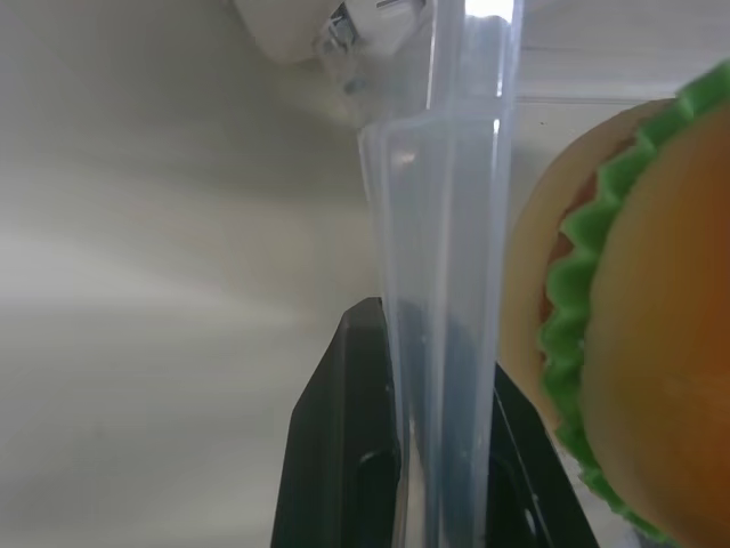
How much depth separates the spot at x=610, y=488 from the spot at x=302, y=232, in cm? 3.7 cm.
How much depth separates the spot at x=650, y=509 from the spot at x=246, y=215, in cm? 5.3 cm.
How much depth separates the spot at x=553, y=339 from the spot at x=221, y=335, in cm? 3.6 cm.
how far is the spot at x=363, y=412 from the spot at x=610, y=488 in real life
In cm, please. 6.5 cm.
